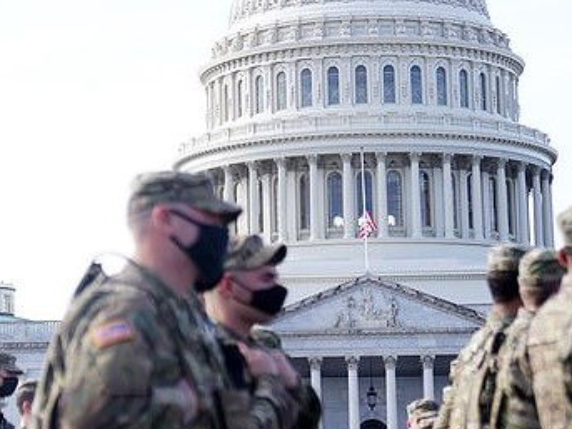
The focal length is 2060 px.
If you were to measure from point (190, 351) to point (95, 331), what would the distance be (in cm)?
41

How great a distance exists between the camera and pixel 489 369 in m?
11.2

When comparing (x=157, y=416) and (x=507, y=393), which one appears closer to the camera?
(x=157, y=416)

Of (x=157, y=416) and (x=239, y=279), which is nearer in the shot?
(x=157, y=416)

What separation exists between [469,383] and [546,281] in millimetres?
749

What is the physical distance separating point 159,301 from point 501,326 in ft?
12.9

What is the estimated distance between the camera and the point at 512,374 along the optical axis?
10842mm

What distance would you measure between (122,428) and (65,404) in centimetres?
31

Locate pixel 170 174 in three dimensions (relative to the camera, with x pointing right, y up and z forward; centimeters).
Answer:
(-47, 16, 837)

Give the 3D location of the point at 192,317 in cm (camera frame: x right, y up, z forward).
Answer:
(-37, -41, 815)

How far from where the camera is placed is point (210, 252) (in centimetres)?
824

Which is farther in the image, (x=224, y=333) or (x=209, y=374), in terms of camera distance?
(x=224, y=333)

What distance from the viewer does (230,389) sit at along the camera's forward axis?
320 inches

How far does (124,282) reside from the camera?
797 cm

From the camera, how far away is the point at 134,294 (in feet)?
25.8

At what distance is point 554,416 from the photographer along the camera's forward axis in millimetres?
8118

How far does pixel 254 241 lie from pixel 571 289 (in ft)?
7.76

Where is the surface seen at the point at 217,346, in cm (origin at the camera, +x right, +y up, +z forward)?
(-27, -53, 831)

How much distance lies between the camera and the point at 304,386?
9975mm

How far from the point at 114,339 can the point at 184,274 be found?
2.00 ft

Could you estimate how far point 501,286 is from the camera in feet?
39.2
